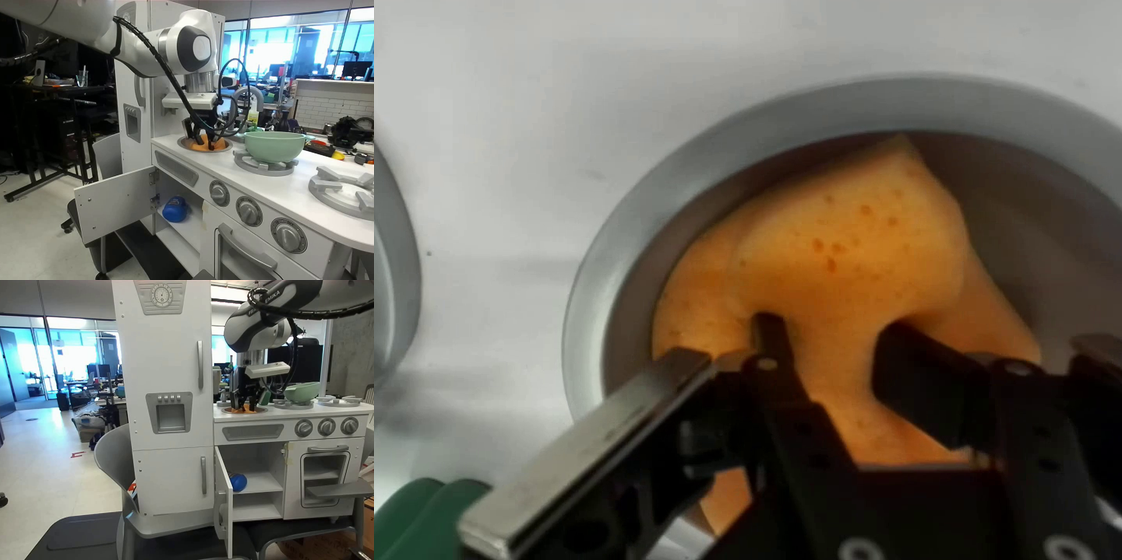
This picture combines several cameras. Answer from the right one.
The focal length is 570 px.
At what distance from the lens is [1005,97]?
117mm

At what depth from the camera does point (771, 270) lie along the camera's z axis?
0.432 feet

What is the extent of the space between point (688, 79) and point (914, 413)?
0.10 meters

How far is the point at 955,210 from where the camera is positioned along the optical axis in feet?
0.42

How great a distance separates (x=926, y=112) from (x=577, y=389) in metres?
0.11

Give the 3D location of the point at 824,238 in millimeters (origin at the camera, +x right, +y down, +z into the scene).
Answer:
(17, -9, 127)

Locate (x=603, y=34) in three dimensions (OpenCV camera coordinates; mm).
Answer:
(-29, -50, 116)

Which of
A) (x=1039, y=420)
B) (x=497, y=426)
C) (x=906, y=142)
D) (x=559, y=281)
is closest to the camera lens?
(x=1039, y=420)

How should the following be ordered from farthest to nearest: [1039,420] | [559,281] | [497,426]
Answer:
[497,426] > [559,281] > [1039,420]

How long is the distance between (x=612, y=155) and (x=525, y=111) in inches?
0.83

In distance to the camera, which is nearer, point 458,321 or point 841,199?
point 841,199

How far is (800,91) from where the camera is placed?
0.12 metres

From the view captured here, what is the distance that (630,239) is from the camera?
0.14 metres

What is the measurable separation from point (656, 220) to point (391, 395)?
3.98 inches

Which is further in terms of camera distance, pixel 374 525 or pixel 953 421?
pixel 374 525

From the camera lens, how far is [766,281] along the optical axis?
0.437 feet

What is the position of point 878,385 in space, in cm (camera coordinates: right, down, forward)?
(3.2, 2.6, 14.3)

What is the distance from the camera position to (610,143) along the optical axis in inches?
5.02

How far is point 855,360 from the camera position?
14.1 cm

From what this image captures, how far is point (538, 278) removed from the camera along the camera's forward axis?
0.478 feet

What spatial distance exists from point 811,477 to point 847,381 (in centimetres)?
6.2

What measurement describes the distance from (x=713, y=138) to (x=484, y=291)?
0.246 ft

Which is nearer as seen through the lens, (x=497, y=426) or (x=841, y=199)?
(x=841, y=199)
